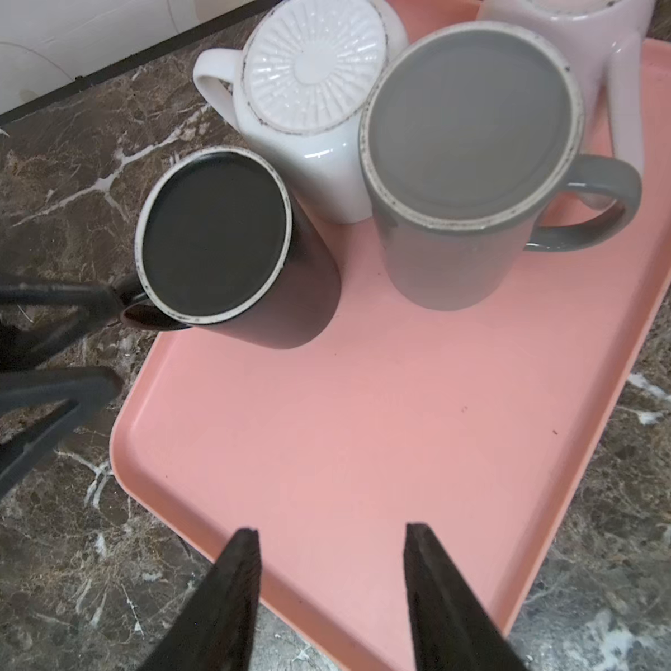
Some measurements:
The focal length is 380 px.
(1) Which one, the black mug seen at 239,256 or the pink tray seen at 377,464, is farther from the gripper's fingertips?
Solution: the pink tray
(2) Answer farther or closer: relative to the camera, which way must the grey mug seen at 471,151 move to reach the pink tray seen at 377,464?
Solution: farther
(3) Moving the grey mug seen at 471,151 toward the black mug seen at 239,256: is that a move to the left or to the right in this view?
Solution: left
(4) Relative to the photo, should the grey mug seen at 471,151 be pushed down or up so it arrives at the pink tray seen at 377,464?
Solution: down
